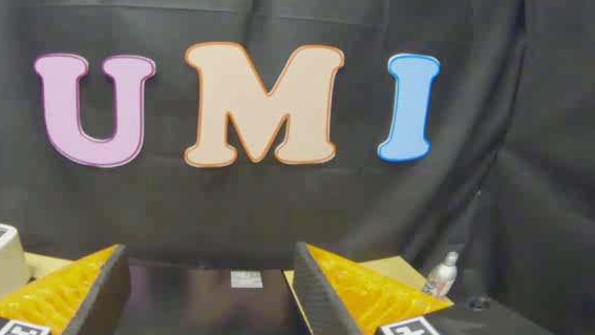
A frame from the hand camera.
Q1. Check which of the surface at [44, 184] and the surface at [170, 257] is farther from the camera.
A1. The surface at [170, 257].

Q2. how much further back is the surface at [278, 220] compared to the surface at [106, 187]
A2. 4.9in.

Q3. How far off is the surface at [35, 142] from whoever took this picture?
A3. 25.2in.

